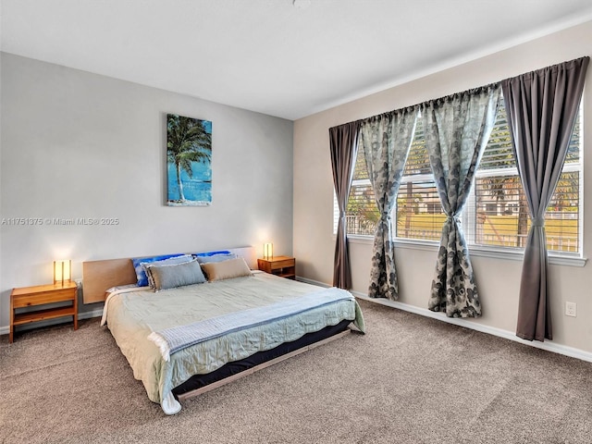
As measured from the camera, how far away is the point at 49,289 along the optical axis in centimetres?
314

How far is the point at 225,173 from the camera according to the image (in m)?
4.72

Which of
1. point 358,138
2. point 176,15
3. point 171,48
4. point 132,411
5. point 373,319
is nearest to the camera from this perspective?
point 132,411

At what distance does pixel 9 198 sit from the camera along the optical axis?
324 centimetres

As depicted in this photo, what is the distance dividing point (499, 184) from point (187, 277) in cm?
339

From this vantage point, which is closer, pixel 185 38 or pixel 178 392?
pixel 178 392

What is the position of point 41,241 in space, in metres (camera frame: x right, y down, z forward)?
(-2.67, 0.21, 3.42)

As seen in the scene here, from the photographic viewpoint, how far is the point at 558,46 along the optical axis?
2.76 m

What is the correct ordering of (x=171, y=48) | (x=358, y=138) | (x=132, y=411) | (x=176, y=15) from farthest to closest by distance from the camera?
1. (x=358, y=138)
2. (x=171, y=48)
3. (x=176, y=15)
4. (x=132, y=411)

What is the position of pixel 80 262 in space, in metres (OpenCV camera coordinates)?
(-2.41, 0.45, 3.63)

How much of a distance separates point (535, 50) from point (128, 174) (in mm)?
4367

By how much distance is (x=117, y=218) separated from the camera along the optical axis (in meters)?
3.87

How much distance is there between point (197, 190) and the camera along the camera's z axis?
14.5ft

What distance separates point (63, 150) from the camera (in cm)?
350

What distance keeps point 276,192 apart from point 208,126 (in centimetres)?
147

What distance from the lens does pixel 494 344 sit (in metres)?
2.98

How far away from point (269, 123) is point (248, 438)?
14.5ft

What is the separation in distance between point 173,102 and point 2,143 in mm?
1826

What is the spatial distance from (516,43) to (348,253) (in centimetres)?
294

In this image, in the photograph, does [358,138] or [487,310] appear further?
[358,138]

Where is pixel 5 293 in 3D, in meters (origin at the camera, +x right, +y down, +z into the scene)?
(-2.89, 0.71, 3.24)

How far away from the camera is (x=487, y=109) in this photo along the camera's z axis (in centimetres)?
313

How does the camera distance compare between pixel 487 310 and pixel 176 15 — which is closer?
pixel 176 15
